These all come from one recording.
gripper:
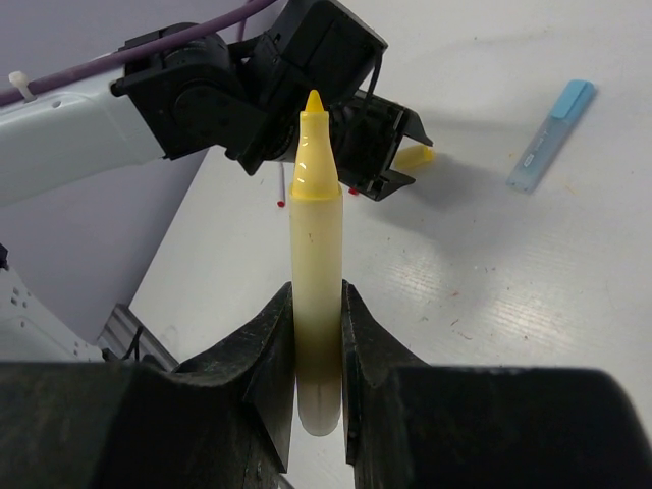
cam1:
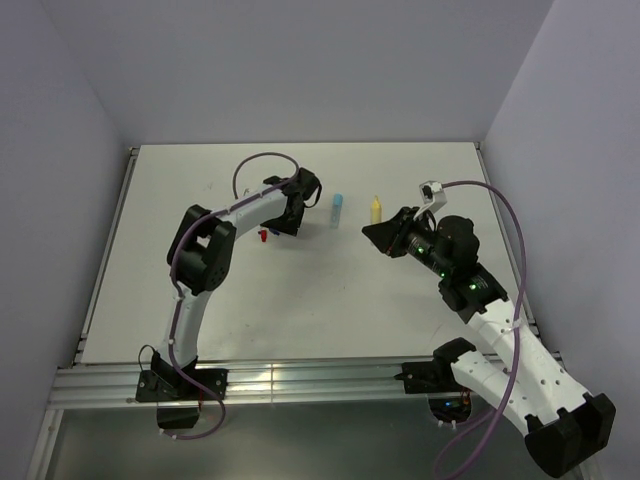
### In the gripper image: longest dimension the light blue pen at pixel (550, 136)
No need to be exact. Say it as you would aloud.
one hundred sixteen millimetres

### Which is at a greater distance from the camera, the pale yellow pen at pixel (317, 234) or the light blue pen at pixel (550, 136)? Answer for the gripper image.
the light blue pen

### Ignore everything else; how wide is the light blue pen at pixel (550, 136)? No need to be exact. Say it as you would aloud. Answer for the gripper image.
twenty-six millimetres

